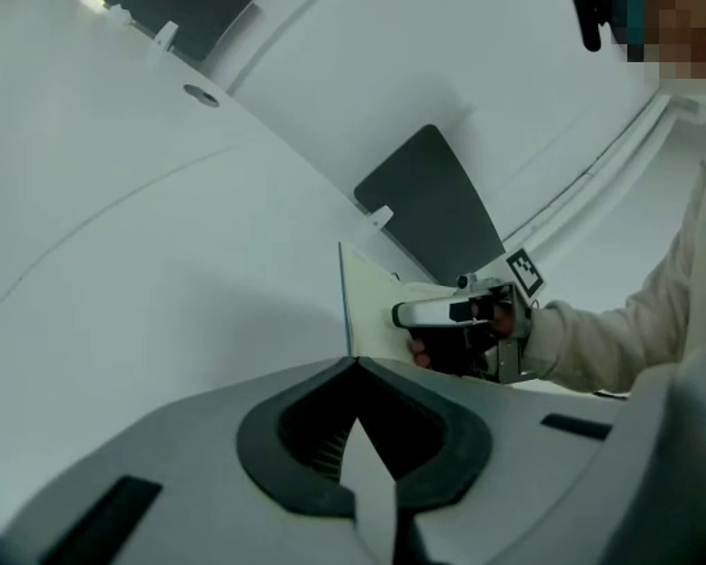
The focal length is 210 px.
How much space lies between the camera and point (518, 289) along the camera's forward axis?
191mm

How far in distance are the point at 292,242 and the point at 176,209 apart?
119mm

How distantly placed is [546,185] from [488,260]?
0.417m

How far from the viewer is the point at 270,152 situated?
0.989 feet

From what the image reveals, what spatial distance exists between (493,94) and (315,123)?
0.503 meters

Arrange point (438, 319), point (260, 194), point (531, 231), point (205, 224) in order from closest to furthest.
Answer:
point (205, 224), point (438, 319), point (260, 194), point (531, 231)

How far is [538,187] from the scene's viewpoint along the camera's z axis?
0.575 m

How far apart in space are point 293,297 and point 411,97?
0.546m

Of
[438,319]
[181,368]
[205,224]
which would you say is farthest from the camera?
[438,319]

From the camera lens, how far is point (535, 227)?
0.636 m

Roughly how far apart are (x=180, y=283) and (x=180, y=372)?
0.054m

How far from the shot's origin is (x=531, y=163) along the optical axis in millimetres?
512

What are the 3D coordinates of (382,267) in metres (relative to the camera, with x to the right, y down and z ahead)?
(0.055, -0.028, 0.388)

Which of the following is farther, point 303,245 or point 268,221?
point 303,245

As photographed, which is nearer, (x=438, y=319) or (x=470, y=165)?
(x=438, y=319)

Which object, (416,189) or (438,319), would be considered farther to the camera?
(416,189)

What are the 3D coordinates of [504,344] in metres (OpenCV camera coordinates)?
(0.167, 0.073, 0.199)

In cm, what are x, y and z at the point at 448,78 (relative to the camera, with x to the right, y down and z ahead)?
(24.1, -50.7, 35.0)

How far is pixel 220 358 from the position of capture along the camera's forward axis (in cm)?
10.8

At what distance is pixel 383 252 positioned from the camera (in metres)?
0.455

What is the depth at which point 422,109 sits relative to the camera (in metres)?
0.409

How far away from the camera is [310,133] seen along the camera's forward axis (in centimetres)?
43.5

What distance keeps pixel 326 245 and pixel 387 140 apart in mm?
384
